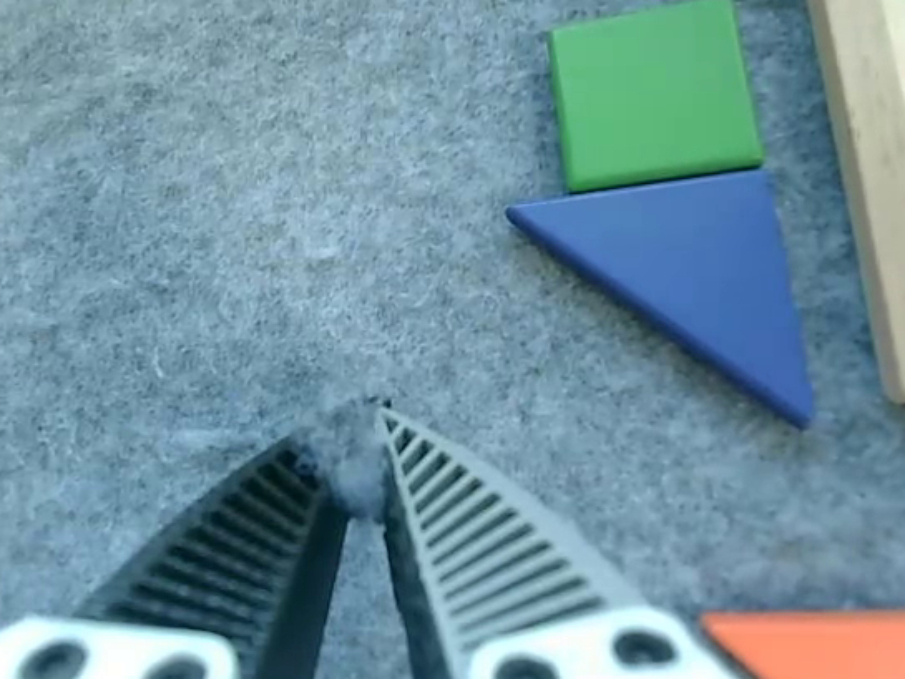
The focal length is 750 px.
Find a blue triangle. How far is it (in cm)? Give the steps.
Location: (689, 249)
Opposite edges: (654, 321), (760, 169)
Span in the image = sqrt((760 - 654)^2 + (321 - 169)^2) = 185 px
True span ≈ 3.3 cm
Depth = focal length * true span / span in the image = 750 * 3.3 / 185 = 13.4 cm
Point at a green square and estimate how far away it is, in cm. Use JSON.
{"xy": [653, 95], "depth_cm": 14.0}
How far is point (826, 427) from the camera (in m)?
0.131
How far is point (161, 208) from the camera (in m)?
0.174
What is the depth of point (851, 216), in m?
0.137
